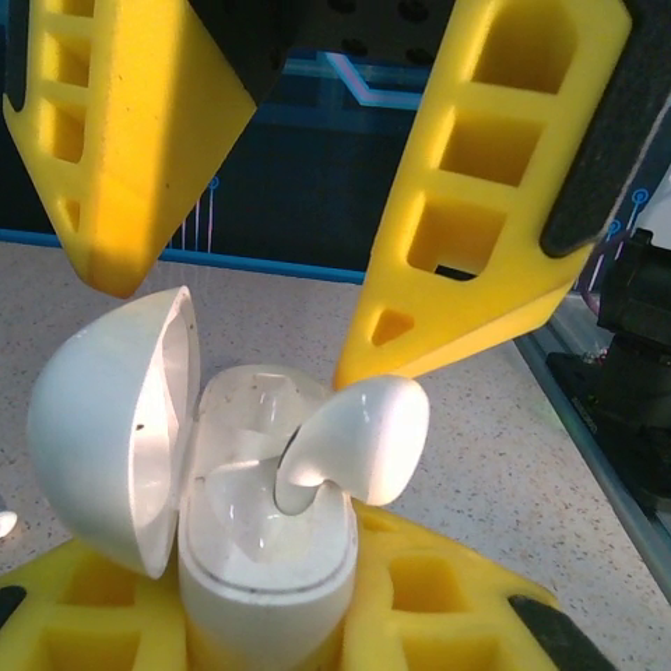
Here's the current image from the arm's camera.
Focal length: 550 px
The estimated width of the lid at (112, 401) is 2 centimeters.
Straight-line distance, the white earbud at (361, 443) to the lid at (112, 401): 3 centimeters.
The depth of the white earbud at (361, 443) is 6 centimeters.
